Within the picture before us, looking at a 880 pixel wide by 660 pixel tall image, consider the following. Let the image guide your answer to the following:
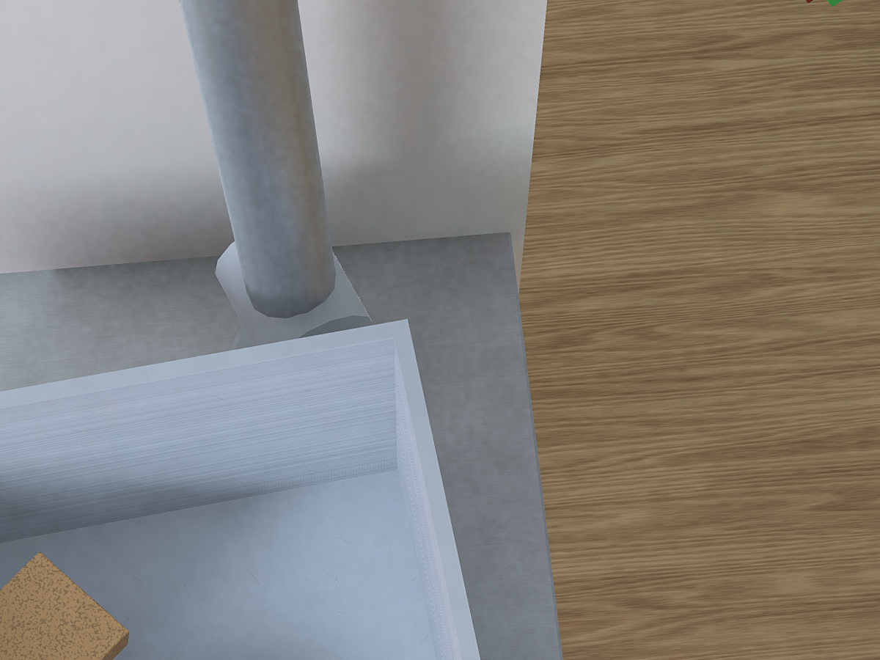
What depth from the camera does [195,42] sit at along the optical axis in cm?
107.1

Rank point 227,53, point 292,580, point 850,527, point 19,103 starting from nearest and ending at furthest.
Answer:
point 227,53
point 19,103
point 292,580
point 850,527

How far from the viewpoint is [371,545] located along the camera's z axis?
1.452 meters

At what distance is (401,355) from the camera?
1272mm

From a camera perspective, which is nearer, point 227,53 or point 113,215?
point 227,53

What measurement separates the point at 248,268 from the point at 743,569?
124.0cm

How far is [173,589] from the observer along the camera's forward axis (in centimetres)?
143.8

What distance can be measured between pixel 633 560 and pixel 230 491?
3.431 ft

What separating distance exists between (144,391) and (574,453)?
1.246 metres

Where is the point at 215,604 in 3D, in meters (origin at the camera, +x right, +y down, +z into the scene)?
(-0.148, 0.180, 1.434)

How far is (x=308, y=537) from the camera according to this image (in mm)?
1454

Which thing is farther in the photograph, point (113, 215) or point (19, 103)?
point (113, 215)

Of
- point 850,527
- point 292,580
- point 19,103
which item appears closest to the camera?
point 19,103

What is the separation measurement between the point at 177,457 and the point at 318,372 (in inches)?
5.22

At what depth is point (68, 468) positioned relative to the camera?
1.359 metres

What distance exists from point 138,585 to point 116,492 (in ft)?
0.230

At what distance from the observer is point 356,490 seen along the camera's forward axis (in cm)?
146.8

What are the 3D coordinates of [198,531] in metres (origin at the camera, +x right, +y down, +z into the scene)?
(-0.161, 0.134, 1.455)

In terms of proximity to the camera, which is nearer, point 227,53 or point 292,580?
point 227,53

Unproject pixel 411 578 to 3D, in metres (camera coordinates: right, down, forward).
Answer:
(-0.019, 0.164, 1.442)

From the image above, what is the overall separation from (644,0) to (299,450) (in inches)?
57.08

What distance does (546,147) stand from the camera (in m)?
2.639

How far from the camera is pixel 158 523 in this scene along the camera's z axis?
1457 millimetres
